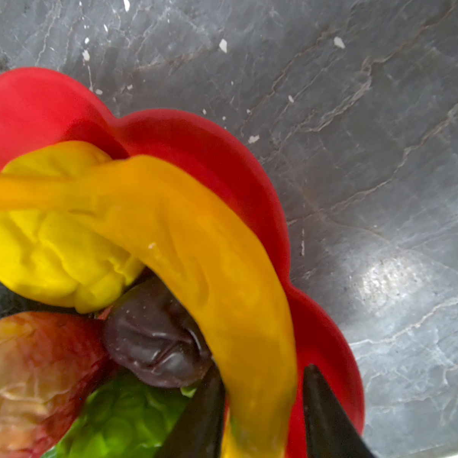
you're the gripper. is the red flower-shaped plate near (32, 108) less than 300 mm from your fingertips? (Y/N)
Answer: Y
